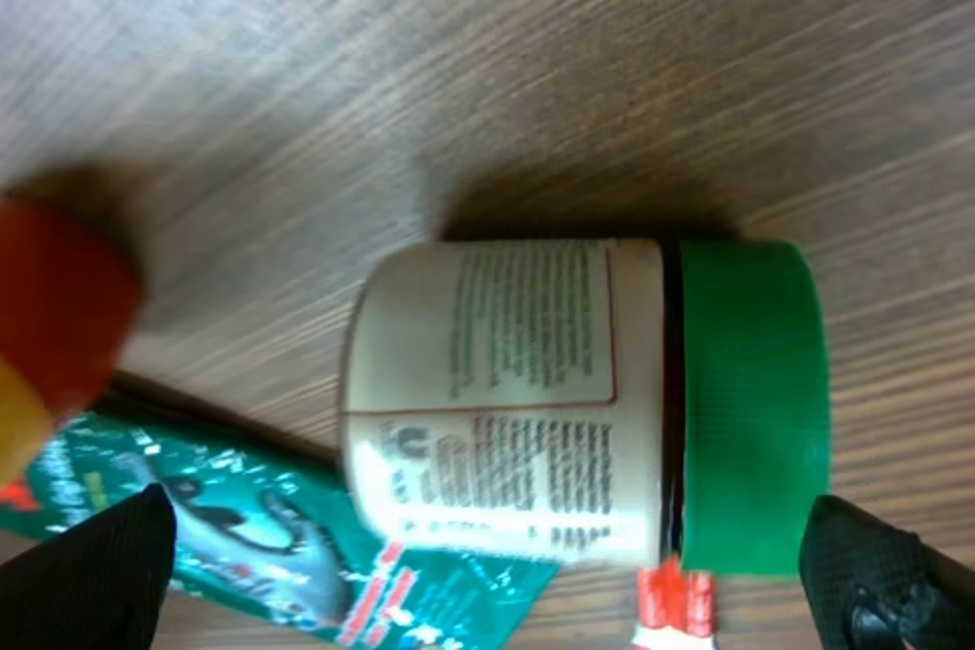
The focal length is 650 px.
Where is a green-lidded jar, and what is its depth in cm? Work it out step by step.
Location: (586, 381)
Endpoints: (344, 401), (828, 409)
Apparent span = √((828 - 344)² + (409 - 401)²) = 484 px
True span ≈ 8.8 cm
Distance from the camera = focal length × true span / apparent span = 650 × 8.8 / 484 = 11.8 cm
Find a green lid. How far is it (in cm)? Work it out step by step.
Location: (756, 469)
Endpoints: (755, 242), (755, 574)
Apparent span = 574 - 242 = 332 px
True span ≈ 6.4 cm
Distance from the camera = focal length × true span / apparent span = 650 × 6.4 / 332 = 12.5 cm
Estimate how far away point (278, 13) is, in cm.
13.6
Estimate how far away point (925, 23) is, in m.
0.115
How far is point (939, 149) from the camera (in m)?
0.128
